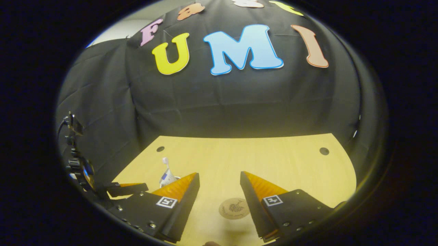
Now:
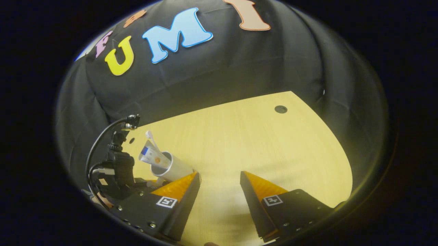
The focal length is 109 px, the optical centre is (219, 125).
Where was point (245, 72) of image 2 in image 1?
[302, 109]
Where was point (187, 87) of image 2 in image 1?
[243, 111]
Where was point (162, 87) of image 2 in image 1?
[214, 103]
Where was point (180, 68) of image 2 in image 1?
[242, 89]
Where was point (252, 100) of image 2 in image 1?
[300, 137]
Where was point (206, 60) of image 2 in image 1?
[271, 89]
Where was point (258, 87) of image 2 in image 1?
[308, 125]
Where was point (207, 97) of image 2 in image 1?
[260, 126]
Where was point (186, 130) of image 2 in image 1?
[234, 157]
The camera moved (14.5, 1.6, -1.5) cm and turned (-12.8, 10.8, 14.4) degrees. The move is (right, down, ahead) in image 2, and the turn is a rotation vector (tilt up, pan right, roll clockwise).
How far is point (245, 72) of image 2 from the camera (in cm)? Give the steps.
Same point in image 1: (302, 109)
Lens distortion: too large to triangulate
Depth by eye: about 43.8 cm
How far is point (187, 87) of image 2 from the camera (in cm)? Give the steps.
Same point in image 1: (243, 111)
Lens distortion: too large to triangulate
Depth by eye: about 50.7 cm
